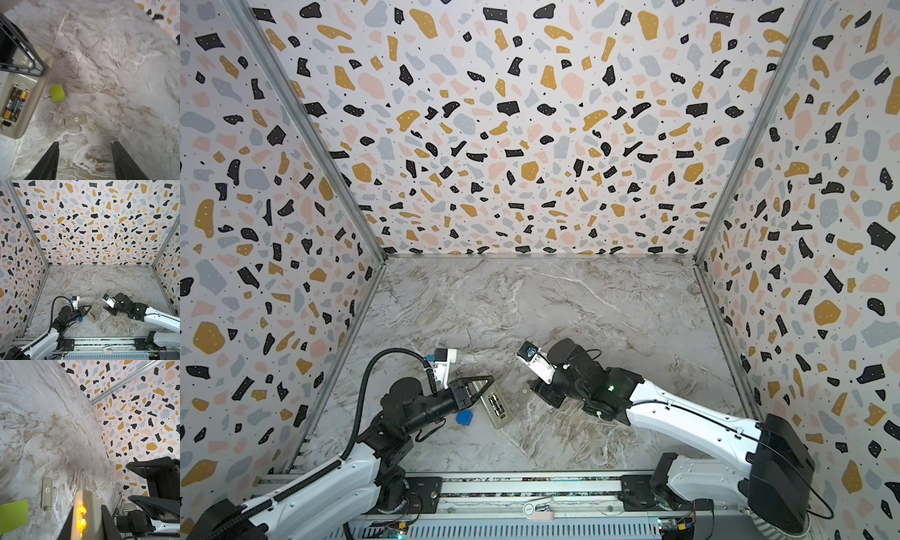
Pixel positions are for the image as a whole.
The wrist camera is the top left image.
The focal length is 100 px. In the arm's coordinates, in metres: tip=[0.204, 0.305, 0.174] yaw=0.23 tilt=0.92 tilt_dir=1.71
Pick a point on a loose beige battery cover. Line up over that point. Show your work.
Loose beige battery cover: pixel (75, 119)
Going straight down, the gripper lands at: (76, 143)
Offset right in the picture: about -0.005 m
Offset up in the picture: about 0.048 m
Picture right, in the arm's axes = (cos(yaw), sin(yaw)) = (cos(0.23), sin(0.23)) = (0.974, 0.228)
Picture up, in the arm's axes = (-sin(yaw), cos(yaw)) = (-0.228, 0.974)
Move = offset right * picture right + offset up * picture up = -0.005 * (0.974, 0.228) + 0.048 * (-0.228, 0.974) = (-0.016, 0.046) m
New position = tip + move = (0.204, 0.305) + (-0.016, 0.046) = (0.188, 0.351) m
Distance to move = sqrt((-0.016)^2 + 0.046^2) = 0.049 m
Lined up before moving (within 0.02 m)? 0.049 >= 0.02, so no
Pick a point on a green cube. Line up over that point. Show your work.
Green cube: pixel (57, 93)
Going straight down, the gripper lands at: (76, 143)
Offset right in the picture: about -0.052 m
Offset up in the picture: about 0.102 m
Picture right, in the arm's axes = (cos(yaw), sin(yaw)) = (cos(0.23), sin(0.23)) = (0.974, 0.228)
Picture up, in the arm's axes = (-sin(yaw), cos(yaw)) = (-0.228, 0.974)
Move = offset right * picture right + offset up * picture up = -0.052 * (0.974, 0.228) + 0.102 * (-0.228, 0.974) = (-0.074, 0.087) m
New position = tip + move = (0.204, 0.305) + (-0.074, 0.087) = (0.130, 0.392) m
Distance to move = sqrt((-0.074)^2 + 0.087^2) = 0.114 m
Lined up before moving (within 0.02 m)? 0.114 >= 0.02, so no
